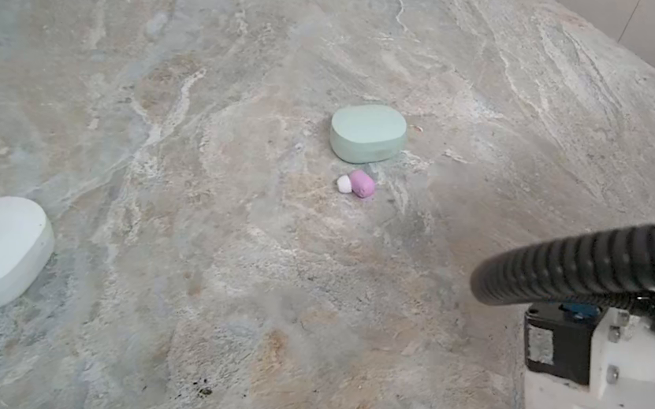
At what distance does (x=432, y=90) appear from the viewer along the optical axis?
0.478 m

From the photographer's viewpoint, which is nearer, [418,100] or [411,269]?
[411,269]

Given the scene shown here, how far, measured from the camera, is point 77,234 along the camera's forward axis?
34.7 cm

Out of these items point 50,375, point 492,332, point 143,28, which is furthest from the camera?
point 143,28

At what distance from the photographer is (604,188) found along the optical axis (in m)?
0.409

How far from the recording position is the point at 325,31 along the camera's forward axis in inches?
20.44

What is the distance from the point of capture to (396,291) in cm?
33.2

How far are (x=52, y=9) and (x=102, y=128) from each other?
0.151m

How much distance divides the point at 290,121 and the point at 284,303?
15.5 centimetres

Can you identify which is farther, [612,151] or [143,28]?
[143,28]

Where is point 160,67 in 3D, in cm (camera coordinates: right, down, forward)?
(-12.1, -9.7, 45.6)

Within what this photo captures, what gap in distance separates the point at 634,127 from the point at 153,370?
0.453 m

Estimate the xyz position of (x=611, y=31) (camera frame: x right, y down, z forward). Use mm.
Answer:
(385, -222, 662)

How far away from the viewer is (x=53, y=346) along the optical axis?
0.302m

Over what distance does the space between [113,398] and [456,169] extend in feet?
0.860

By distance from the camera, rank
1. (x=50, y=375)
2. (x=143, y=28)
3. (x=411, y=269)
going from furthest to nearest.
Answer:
(x=143, y=28)
(x=411, y=269)
(x=50, y=375)

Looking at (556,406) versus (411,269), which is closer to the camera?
(556,406)

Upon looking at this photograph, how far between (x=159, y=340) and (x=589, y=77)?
1.530 ft

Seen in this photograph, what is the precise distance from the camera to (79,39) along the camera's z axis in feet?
1.554

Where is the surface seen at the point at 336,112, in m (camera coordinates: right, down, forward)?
(0.011, -0.069, 0.443)

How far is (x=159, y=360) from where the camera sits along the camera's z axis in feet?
0.979

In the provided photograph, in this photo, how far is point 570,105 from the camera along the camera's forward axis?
1.608ft

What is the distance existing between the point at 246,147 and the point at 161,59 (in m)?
0.116
